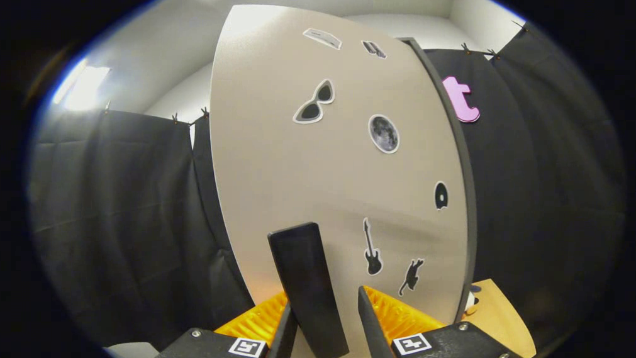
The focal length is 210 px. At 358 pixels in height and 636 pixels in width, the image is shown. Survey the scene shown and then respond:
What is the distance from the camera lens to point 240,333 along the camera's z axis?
70mm

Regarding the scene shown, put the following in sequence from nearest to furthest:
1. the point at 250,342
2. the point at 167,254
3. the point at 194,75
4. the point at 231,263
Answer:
1. the point at 250,342
2. the point at 167,254
3. the point at 231,263
4. the point at 194,75

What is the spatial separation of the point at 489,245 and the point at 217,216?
54.33 inches

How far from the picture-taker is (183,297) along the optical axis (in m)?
0.72

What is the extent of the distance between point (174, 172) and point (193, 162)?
0.15 metres

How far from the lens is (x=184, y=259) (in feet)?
2.75

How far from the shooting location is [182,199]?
0.97 meters

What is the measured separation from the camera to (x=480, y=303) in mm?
450

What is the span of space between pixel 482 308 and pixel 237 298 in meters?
1.19

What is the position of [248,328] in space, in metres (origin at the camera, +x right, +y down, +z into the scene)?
(-0.038, 0.087, 0.075)

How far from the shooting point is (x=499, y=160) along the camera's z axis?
67.6 cm

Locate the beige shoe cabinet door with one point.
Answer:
(297, 170)

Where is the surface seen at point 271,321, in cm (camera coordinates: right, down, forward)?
(-2.8, 9.0, 8.7)

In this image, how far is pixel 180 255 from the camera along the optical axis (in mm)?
833

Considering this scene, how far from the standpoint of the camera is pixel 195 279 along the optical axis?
32.53 inches

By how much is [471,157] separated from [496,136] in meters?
0.21

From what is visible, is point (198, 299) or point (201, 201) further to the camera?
point (201, 201)
